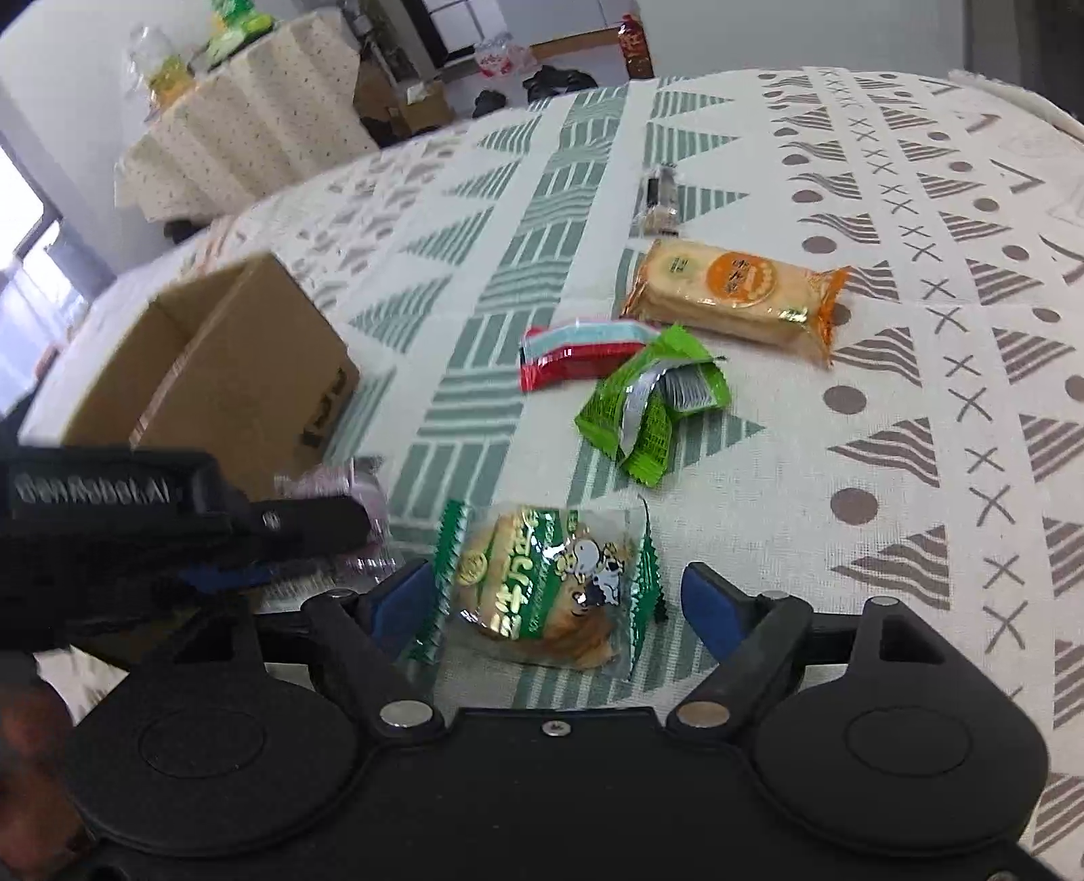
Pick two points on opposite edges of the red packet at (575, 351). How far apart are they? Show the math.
True span ≈ 6.4 cm
Endpoints: (518, 363), (659, 335)
Span in the image = √((659 - 518)² + (363 - 335)²) = 144 px
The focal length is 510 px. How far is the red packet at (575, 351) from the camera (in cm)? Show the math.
Distance from the camera = focal length × true span / span in the image = 510 × 6.4 / 144 = 22.7 cm
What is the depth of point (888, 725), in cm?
4.6
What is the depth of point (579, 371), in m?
0.213
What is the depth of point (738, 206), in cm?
25.0
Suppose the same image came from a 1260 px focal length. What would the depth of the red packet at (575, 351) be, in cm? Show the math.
Distance from the camera = focal length × true span / span in the image = 1260 × 6.4 / 144 = 56.0 cm
